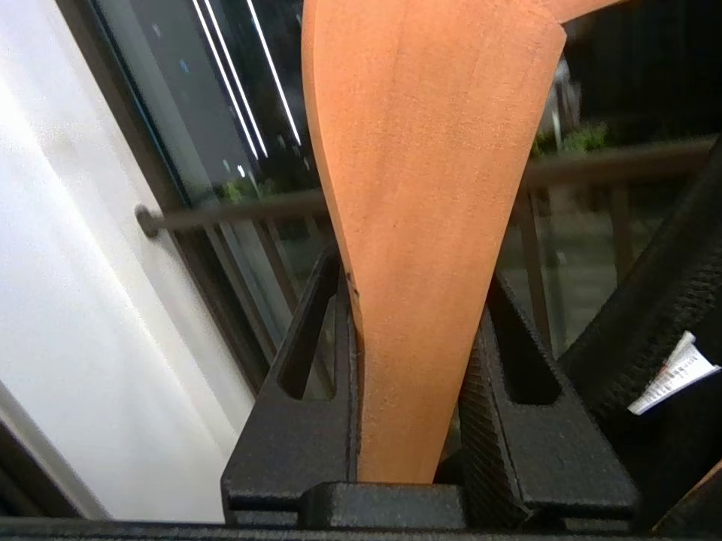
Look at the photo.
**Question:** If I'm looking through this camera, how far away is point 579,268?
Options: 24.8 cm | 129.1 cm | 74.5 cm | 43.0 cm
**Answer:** 74.5 cm

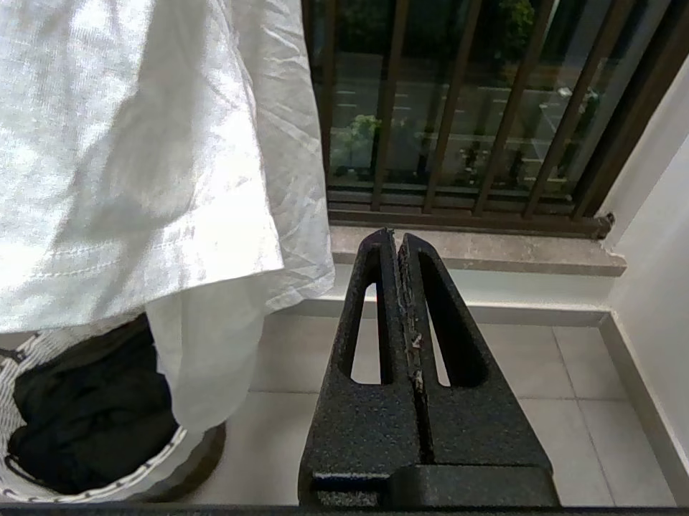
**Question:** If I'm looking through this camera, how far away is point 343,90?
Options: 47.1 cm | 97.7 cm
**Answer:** 97.7 cm

